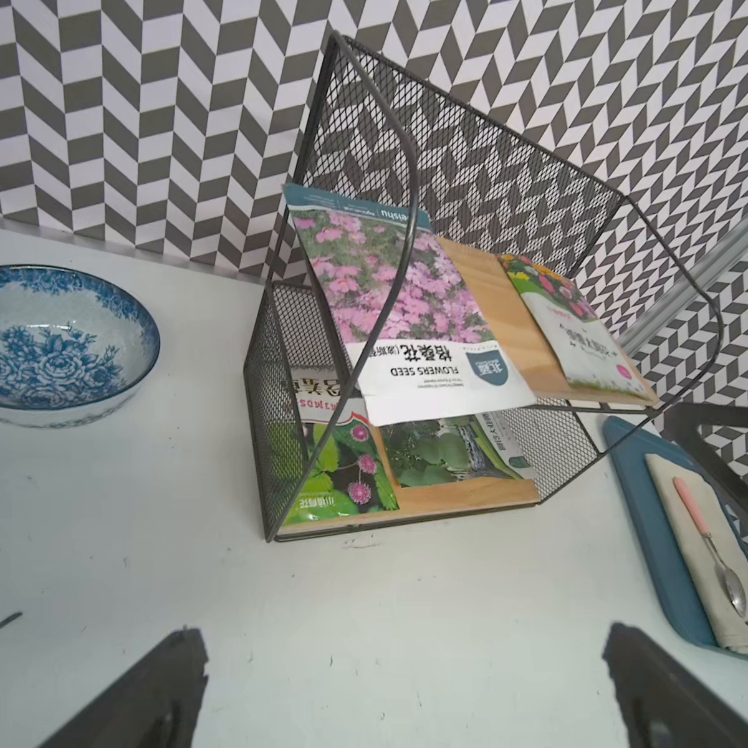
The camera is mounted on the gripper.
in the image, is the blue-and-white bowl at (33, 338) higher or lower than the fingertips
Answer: The blue-and-white bowl at (33, 338) is higher in the image.
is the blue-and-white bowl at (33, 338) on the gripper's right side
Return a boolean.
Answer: False
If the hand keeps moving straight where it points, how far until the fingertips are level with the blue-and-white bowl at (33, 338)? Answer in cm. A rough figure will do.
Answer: About 22 cm along the axis.
